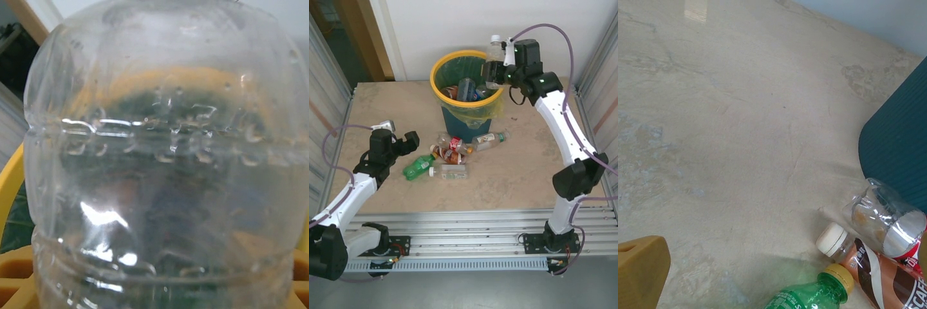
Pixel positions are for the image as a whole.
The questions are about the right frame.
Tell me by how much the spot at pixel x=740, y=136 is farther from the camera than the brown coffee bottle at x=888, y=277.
Looks like 7.6 cm.
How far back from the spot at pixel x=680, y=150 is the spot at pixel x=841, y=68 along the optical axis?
The spot at pixel x=841, y=68 is farther by 15.4 cm.
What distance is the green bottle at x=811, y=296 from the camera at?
Around 19.9 cm.
